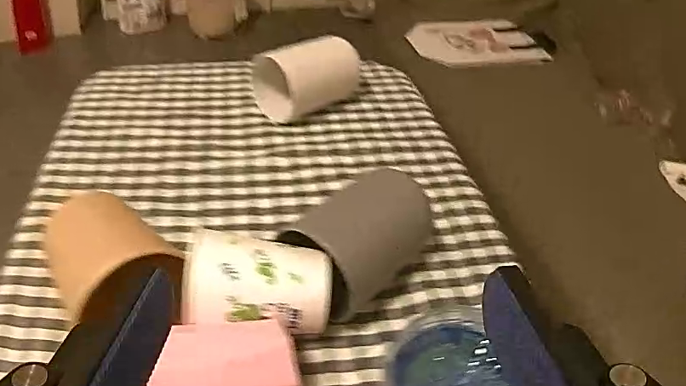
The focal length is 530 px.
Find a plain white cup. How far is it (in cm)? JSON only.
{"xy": [308, 77], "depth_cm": 51.3}
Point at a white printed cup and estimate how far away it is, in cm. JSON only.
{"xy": [261, 290], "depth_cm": 28.8}
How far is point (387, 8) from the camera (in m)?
1.298
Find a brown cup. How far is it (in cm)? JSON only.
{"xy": [104, 248], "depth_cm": 26.5}
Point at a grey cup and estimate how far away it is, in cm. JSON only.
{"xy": [368, 235], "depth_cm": 32.0}
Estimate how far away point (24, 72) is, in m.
1.637
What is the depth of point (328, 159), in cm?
48.8
